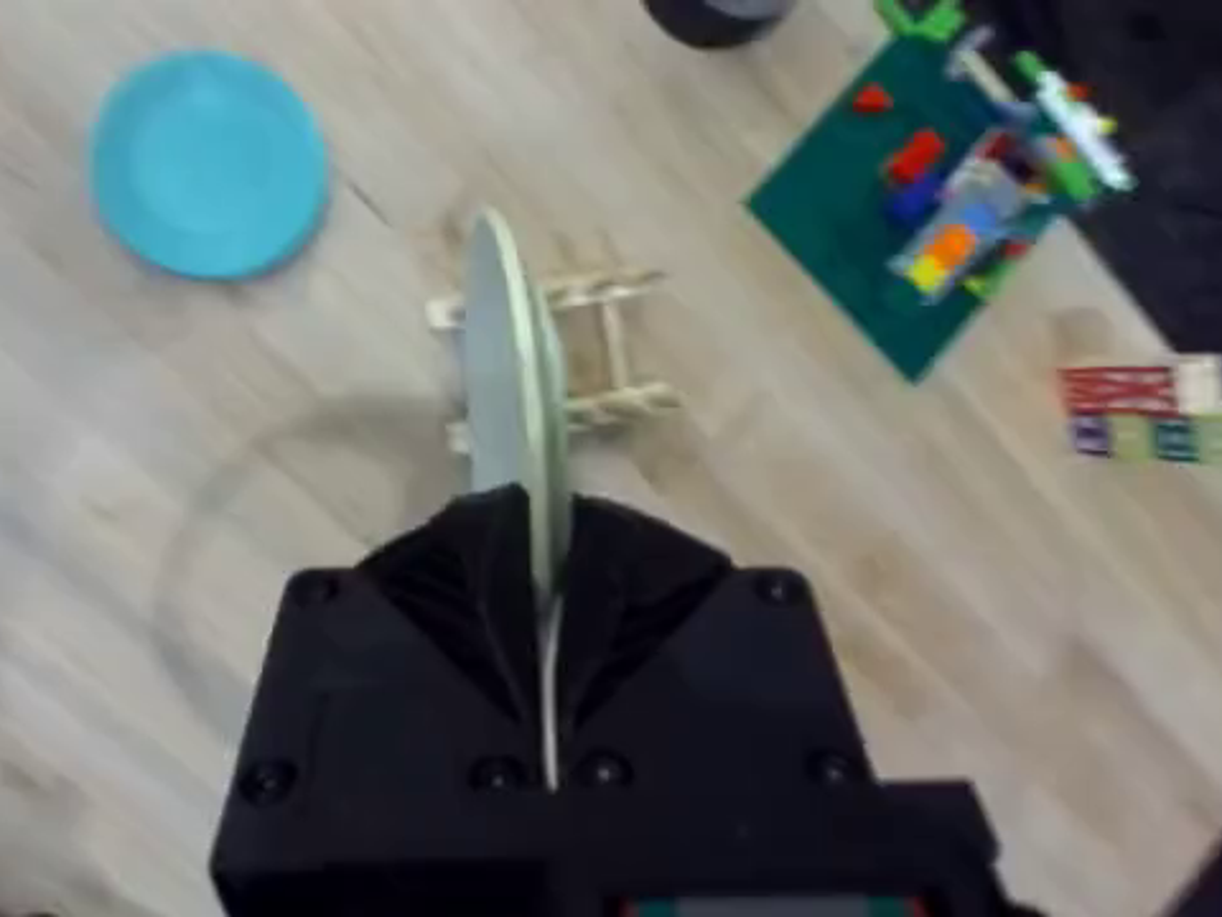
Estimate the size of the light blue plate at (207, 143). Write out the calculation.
Real size ≈ 11.3 cm
Opposite edges: (92, 165), (327, 165)
Size in pixels = 327 - 92 = 235 px
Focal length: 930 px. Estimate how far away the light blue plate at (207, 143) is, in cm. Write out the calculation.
Distance = focal length · real size / size in pixels = 930 · 11.3 / 235 = 44.7 cm
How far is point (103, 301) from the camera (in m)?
0.469
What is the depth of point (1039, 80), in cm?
48.0
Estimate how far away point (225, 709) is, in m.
0.495
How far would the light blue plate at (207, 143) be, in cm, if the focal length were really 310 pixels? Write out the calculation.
Distance = focal length · real size / size in pixels = 310 · 11.3 / 235 = 14.9 cm
